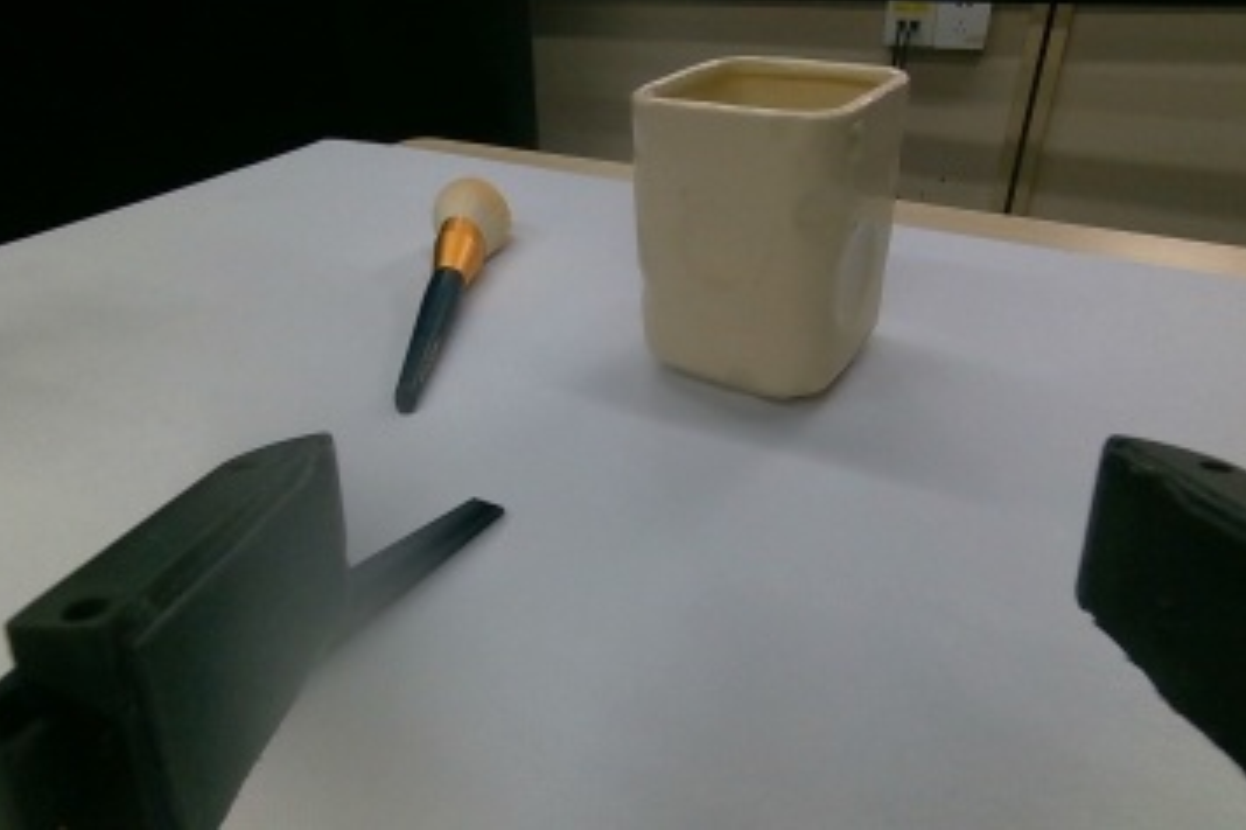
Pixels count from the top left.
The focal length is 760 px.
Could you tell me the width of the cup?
3.8 inches
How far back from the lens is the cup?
9.2 inches
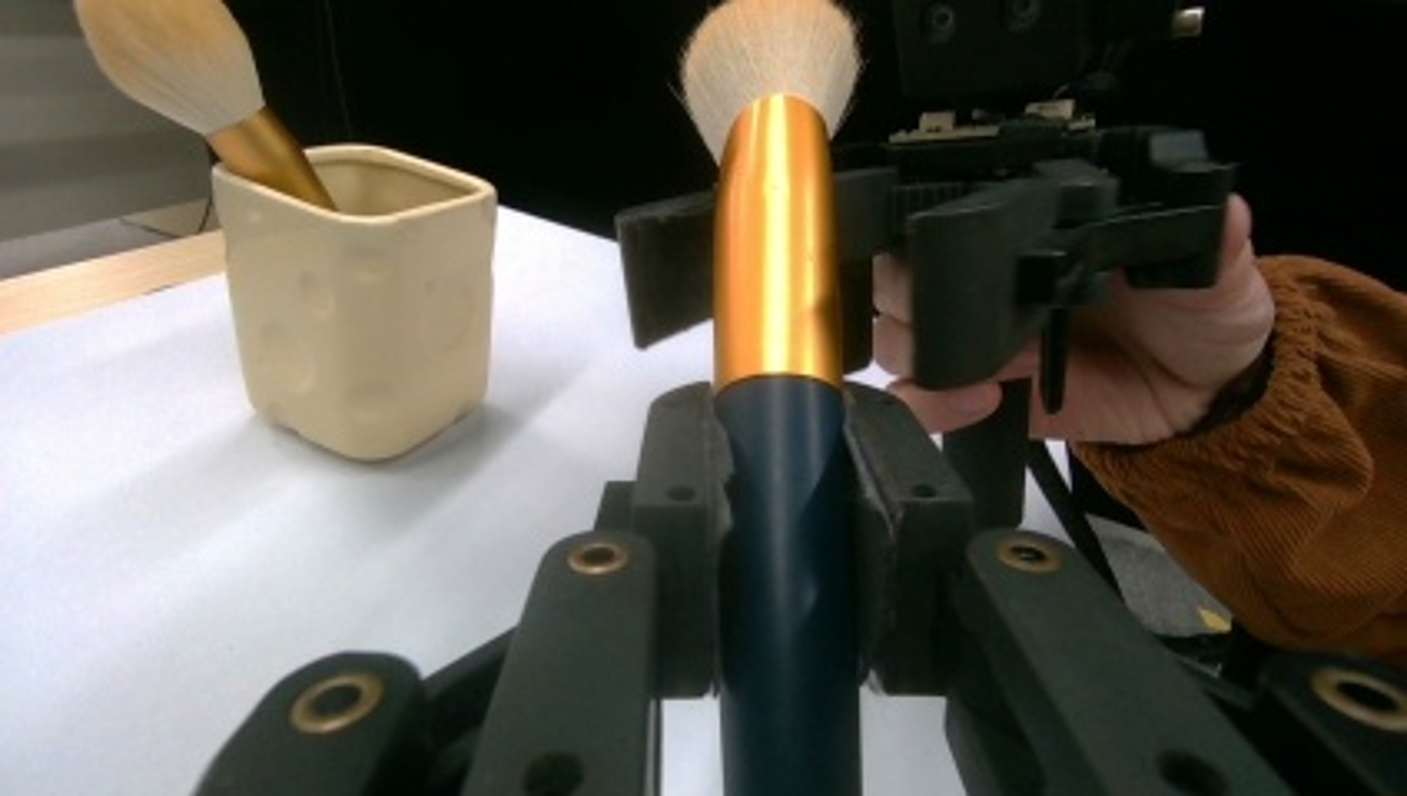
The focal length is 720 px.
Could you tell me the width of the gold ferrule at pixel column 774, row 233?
0.6 inches
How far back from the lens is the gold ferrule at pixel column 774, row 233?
3.6 inches
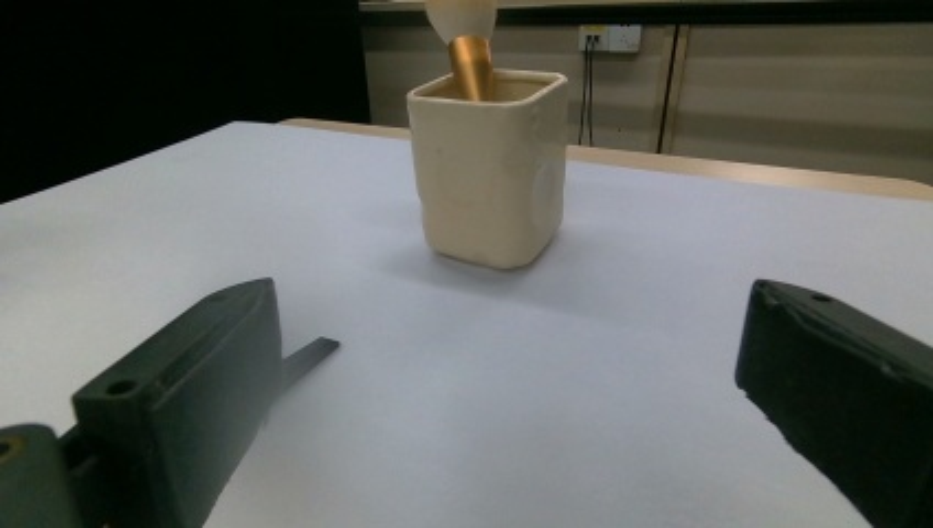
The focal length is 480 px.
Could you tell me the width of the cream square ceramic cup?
3.8 inches
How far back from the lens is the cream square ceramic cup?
10.3 inches
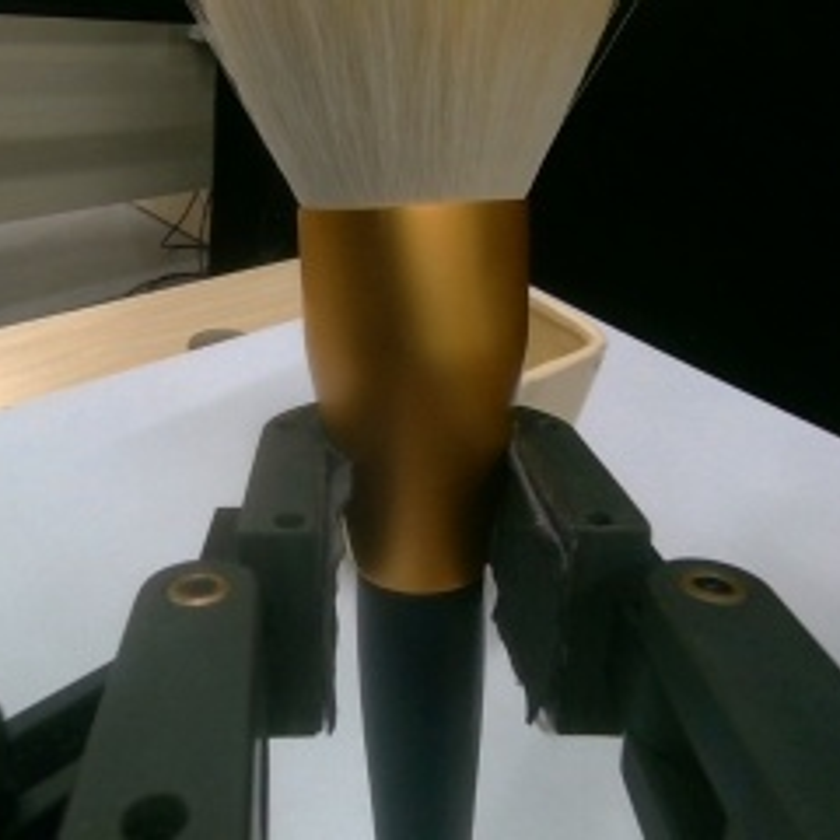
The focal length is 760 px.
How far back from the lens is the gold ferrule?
2.8 inches
